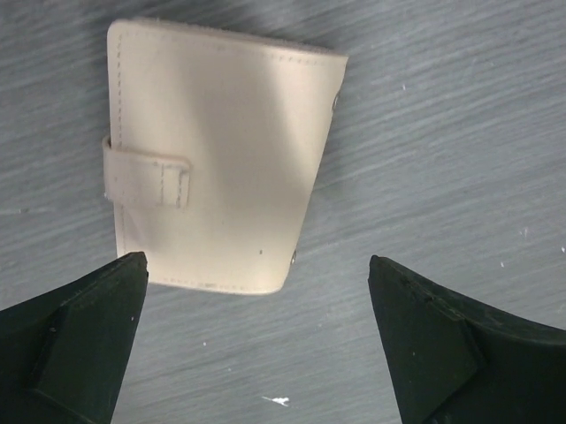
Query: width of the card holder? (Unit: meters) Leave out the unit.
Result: 0.077
